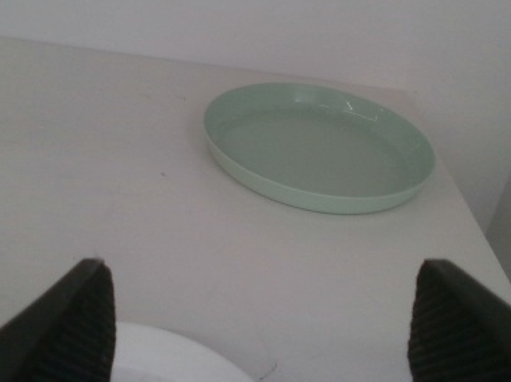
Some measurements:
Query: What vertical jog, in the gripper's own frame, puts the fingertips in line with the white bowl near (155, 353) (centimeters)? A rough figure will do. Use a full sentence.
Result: To bring the jaws onto the white bowl near (155, 353) vertically in the wrist view, the gripper should travel 13 cm down.
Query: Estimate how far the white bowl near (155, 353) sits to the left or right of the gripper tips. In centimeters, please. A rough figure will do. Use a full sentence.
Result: To line the gripper up with the white bowl near (155, 353), it needs to move 5 cm left.
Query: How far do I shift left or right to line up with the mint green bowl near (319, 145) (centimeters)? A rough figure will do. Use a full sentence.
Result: With respect to the gripper tips, the lateral displacement of the mint green bowl near (319, 145) is 6 cm right.
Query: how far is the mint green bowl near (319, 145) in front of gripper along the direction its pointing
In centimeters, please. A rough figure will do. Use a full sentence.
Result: The axial distance from the jaws to the mint green bowl near (319, 145) is 39 cm.
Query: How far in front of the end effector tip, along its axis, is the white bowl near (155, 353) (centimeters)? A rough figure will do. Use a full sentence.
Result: Counting only the direction the gripper points, the white bowl near (155, 353) is ahead of the jaw tips by 14 cm.
